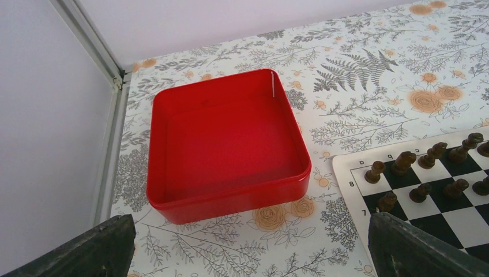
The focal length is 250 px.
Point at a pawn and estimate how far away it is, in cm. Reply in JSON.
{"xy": [454, 188], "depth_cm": 27.4}
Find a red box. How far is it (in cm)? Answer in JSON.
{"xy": [229, 164], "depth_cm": 34.0}
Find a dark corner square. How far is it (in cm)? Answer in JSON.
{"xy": [433, 224], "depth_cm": 26.9}
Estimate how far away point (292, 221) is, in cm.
29.0
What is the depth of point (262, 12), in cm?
50.2
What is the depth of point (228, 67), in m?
0.470
